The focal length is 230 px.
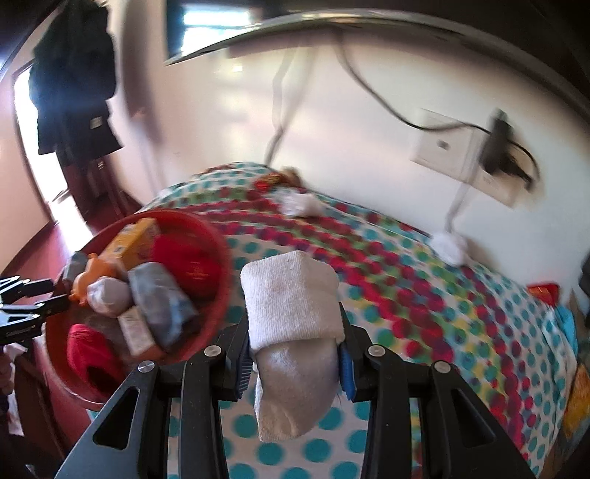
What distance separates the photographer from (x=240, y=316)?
0.244 m

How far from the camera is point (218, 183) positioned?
0.424 meters

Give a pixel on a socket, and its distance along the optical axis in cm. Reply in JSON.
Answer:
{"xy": [465, 150], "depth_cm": 22.4}

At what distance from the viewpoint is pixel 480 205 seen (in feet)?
0.832

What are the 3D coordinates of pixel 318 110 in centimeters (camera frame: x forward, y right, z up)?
(33.4, 4.1, 24.1)

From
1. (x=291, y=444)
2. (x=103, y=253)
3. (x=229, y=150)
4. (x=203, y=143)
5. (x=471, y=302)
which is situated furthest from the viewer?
(x=203, y=143)

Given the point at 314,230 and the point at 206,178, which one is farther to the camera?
the point at 206,178

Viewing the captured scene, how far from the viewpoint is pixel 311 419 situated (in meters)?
0.072

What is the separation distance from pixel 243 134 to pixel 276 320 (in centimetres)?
49.2

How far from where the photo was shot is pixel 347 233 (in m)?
0.346

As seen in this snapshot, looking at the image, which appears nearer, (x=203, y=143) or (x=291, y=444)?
(x=291, y=444)

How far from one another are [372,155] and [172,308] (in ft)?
1.161

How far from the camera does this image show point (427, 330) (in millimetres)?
223

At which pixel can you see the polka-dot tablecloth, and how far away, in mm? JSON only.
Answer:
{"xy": [424, 305], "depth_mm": 248}

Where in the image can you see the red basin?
[217,251]

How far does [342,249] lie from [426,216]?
16.1cm

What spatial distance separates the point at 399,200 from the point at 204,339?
0.346 meters

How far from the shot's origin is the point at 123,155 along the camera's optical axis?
1172 mm

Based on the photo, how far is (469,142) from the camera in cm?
21.2

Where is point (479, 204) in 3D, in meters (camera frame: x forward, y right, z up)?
(0.255, 0.281, 0.070)

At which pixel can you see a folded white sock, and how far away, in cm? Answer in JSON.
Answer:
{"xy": [291, 313], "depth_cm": 8.8}
